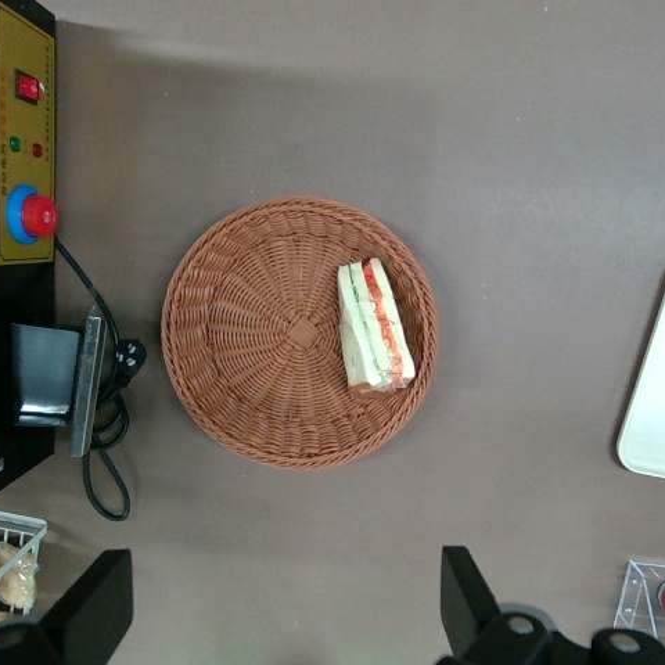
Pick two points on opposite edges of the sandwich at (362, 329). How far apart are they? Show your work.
Actual span ≈ 6.3 cm
Edges: (341, 335), (400, 319)
Span in pixels = √((400 - 341)² + (335 - 319)²) = 61 px
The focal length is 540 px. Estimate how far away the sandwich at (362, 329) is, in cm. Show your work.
Depth = focal length × actual span / span in pixels = 540 × 6.3 / 61 = 55.8 cm
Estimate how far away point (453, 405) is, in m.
0.636
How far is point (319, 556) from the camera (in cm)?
66.8
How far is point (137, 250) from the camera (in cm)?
60.2
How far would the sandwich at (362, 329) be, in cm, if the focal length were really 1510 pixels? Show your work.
Depth = focal length × actual span / span in pixels = 1510 × 6.3 / 61 = 156.0 cm
